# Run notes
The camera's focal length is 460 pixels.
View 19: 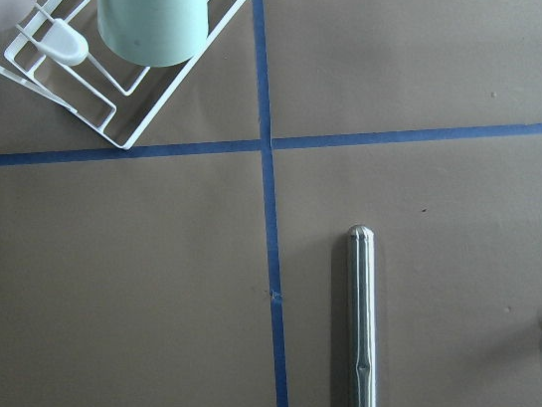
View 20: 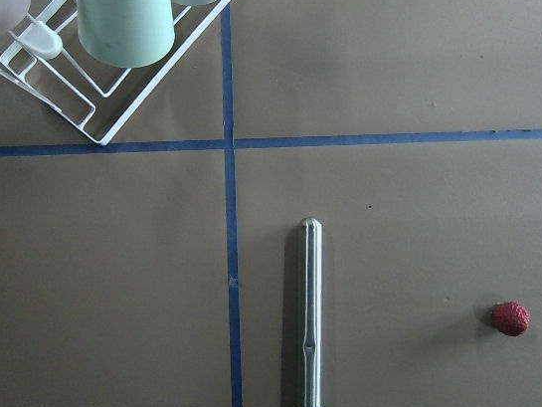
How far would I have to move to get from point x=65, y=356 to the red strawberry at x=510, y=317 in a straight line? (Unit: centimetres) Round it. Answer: 41 centimeters
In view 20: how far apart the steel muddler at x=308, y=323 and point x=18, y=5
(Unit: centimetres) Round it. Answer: 36 centimeters
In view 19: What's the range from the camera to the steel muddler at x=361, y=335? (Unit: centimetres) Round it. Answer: 39 centimeters
